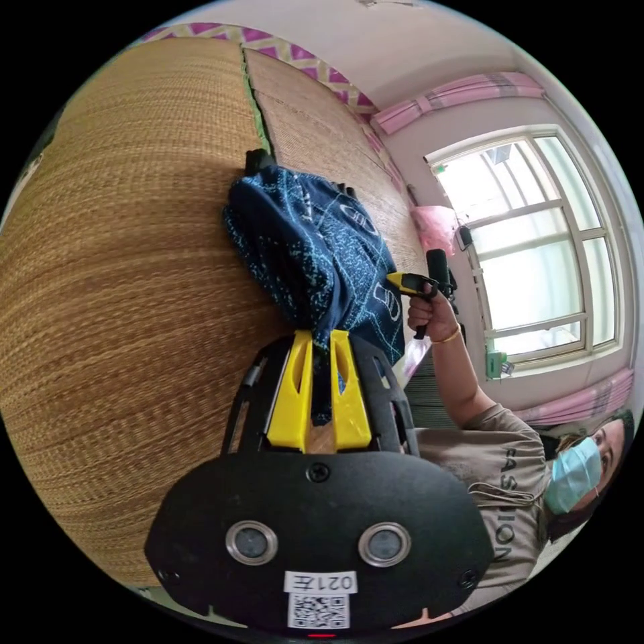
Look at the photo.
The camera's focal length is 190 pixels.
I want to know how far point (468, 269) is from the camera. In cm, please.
137.3 centimeters
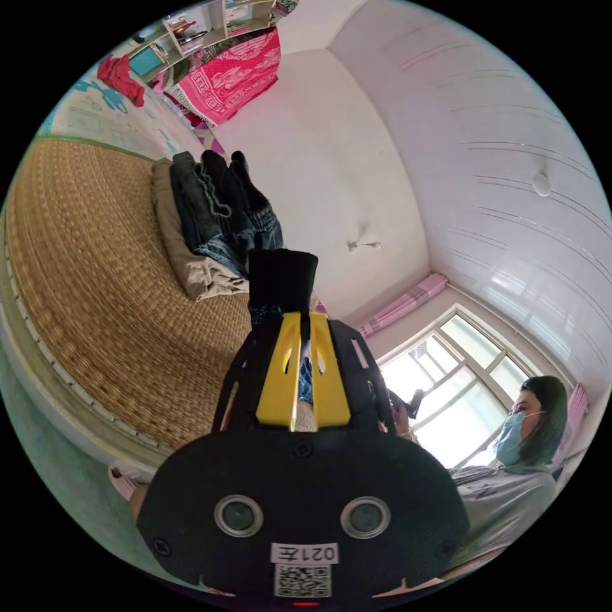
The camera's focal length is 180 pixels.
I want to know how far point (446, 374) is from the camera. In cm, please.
194.8 centimeters
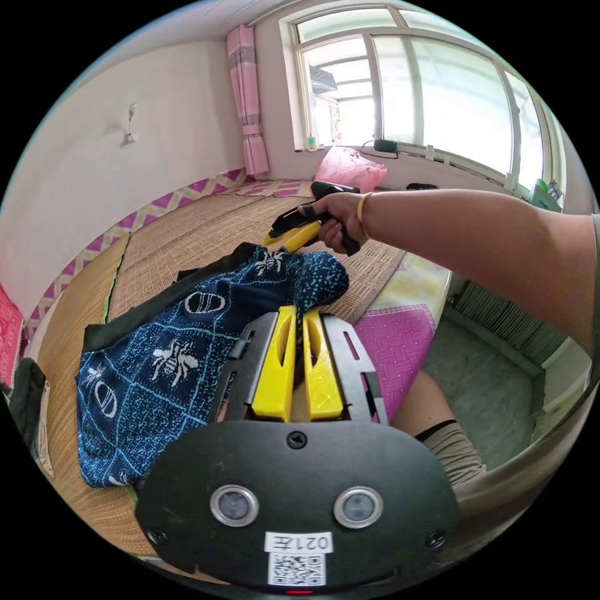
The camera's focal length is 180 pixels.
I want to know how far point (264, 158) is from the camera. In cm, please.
154.6 centimeters
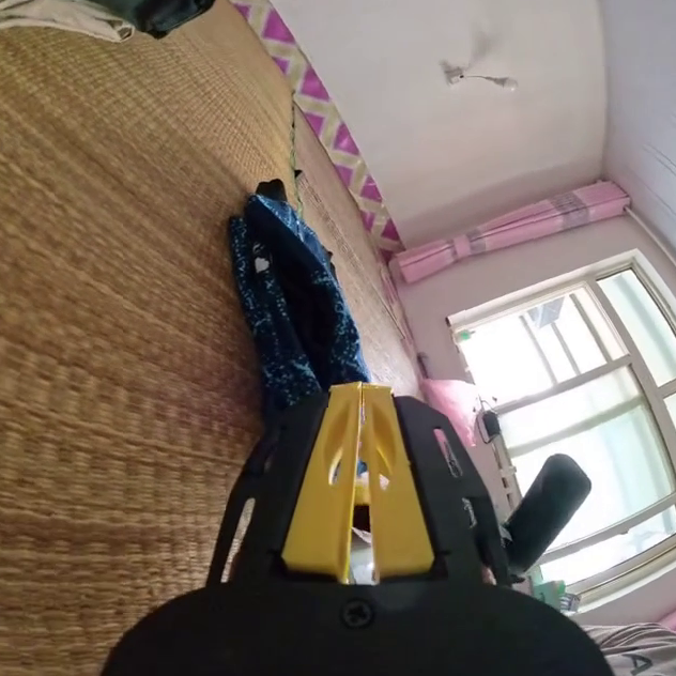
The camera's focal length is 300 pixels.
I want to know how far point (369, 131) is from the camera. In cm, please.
183.3 centimeters
